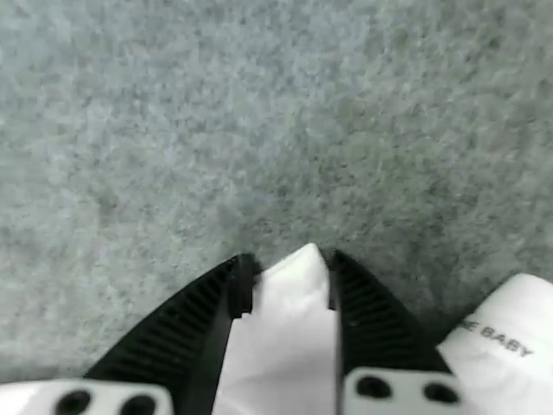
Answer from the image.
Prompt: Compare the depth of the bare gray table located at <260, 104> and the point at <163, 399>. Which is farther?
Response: the bare gray table located at <260, 104>

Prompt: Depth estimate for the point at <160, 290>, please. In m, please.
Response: ~0.119m

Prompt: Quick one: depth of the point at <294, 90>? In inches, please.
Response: ~4.2in

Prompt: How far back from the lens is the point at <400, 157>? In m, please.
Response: ~0.114m

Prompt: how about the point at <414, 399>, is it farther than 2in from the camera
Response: yep

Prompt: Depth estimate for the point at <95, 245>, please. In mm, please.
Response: ~114mm

